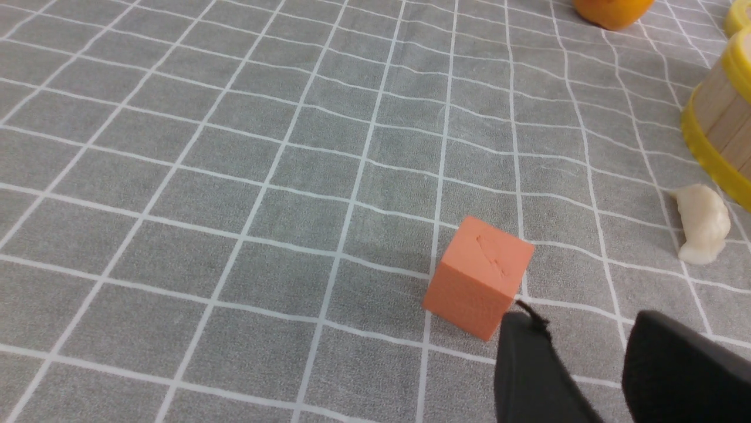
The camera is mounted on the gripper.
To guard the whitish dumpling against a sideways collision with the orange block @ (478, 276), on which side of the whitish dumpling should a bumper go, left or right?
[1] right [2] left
2
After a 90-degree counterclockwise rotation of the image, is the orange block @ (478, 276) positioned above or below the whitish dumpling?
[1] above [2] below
2
